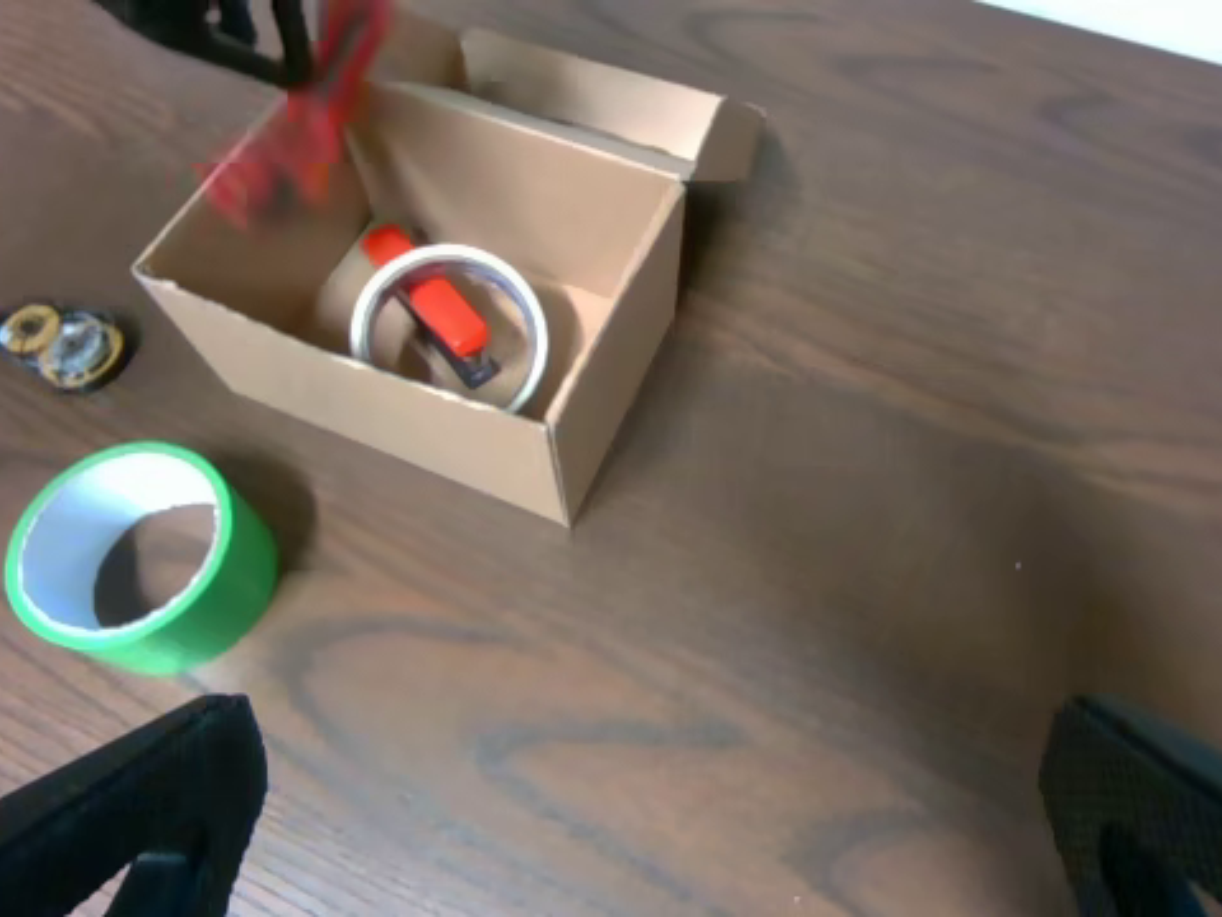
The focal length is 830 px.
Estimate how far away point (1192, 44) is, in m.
0.551
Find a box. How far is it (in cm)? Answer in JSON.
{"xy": [528, 151], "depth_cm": 38.4}
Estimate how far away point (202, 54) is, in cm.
25.0
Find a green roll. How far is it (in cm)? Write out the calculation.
Position in the image: (141, 480)
Edges: (54, 480), (223, 650)
Size in pixels = sqrt((223 - 54)^2 + (650 - 480)^2) = 240 px
True size: about 10.0 cm
Distance from the camera = focal length * true size / size in pixels = 830 * 10.0 / 240 = 34.6 cm
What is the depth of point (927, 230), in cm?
47.8
